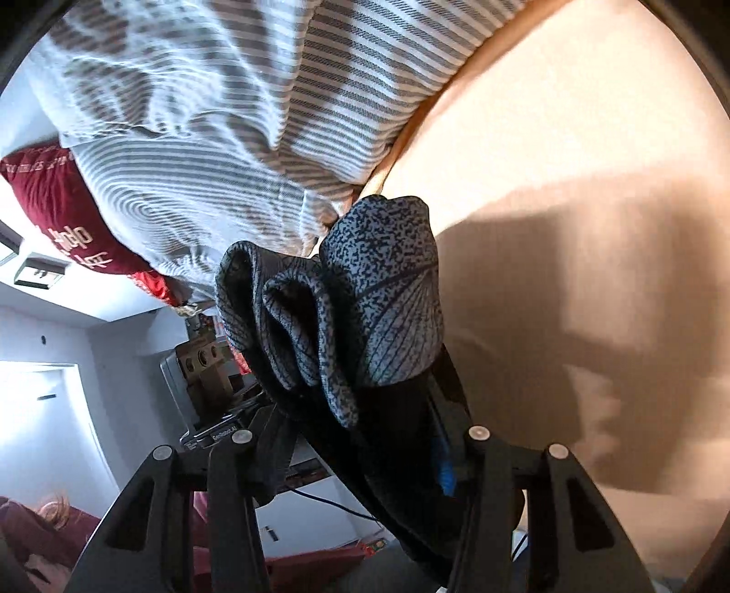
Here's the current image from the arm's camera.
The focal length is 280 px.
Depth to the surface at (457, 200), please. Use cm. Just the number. 24.2
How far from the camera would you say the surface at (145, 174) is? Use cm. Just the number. 32.4
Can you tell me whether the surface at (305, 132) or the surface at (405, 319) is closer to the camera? surface at (405, 319)
